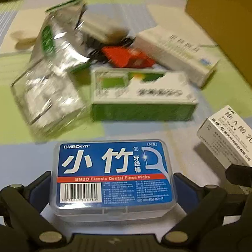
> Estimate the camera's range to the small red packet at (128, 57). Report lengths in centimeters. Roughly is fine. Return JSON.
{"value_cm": 27}
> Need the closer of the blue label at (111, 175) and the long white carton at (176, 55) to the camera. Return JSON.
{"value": "blue label"}
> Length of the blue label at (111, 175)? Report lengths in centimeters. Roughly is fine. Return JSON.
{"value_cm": 7}
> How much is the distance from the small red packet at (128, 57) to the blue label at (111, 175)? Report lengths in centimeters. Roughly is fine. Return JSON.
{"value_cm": 18}
